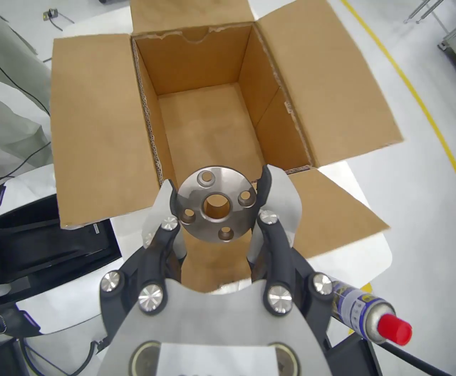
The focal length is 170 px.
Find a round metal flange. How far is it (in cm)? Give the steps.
Pixel: (225, 222)
Edge pixels: (216, 166), (216, 242)
Apparent size = 242 - 166 = 76 px
Physical size: about 5.2 cm
Distance = focal length * physical size / apparent size = 170 * 5.2 / 76 = 11.6 cm
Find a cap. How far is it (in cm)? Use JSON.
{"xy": [392, 328], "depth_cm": 19.3}
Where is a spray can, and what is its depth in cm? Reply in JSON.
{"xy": [364, 312], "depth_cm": 22.5}
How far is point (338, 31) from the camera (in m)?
0.247
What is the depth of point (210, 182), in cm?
11.0
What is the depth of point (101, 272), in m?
0.548
